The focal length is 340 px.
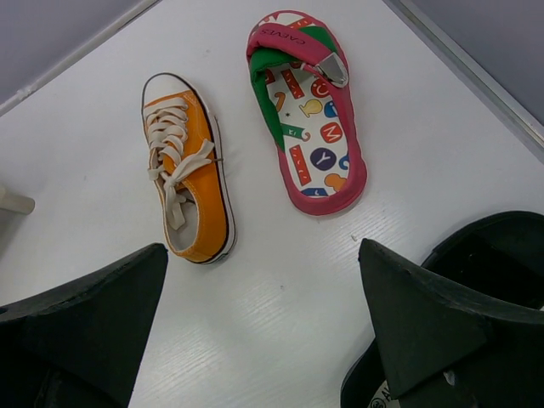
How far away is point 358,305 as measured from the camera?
0.332 metres

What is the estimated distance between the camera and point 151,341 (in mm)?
376

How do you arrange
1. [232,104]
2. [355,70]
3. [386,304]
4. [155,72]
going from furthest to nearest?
1. [155,72]
2. [232,104]
3. [355,70]
4. [386,304]

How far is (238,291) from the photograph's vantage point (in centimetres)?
36.5

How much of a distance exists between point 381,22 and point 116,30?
0.393 meters

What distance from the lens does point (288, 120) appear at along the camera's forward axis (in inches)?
14.18

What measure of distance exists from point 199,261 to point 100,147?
24.4cm

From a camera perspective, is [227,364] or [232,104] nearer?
[227,364]

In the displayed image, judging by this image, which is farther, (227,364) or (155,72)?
(155,72)

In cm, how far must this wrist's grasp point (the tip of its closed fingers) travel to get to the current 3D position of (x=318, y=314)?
21.6

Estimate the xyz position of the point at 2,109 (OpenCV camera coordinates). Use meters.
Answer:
(-0.437, -0.157, 0.535)

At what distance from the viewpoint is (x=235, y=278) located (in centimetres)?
37.0

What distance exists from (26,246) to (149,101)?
264 mm

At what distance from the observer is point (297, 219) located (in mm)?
369

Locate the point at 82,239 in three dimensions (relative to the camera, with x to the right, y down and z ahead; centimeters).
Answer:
(-24.7, 4.3, 43.2)

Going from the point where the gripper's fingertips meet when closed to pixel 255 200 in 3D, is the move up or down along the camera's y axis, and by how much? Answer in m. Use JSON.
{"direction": "up", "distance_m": 0.026}

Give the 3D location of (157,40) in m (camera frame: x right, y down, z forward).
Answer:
(-0.169, -0.242, 0.485)

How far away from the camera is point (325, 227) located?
1.177 feet

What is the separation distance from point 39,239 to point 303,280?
14.26 inches

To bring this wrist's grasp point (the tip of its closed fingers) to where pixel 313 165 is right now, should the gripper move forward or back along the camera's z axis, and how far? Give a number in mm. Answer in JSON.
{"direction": "forward", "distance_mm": 191}

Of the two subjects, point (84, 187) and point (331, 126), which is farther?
point (84, 187)

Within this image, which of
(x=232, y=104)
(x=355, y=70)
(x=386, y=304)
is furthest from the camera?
(x=232, y=104)

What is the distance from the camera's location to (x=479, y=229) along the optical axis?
294mm

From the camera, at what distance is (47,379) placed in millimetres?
71

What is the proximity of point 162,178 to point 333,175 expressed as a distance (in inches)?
6.91

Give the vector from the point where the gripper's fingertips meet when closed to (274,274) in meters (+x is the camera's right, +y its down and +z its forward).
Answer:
(0.006, 0.053, 0.211)

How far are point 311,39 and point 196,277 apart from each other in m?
0.281
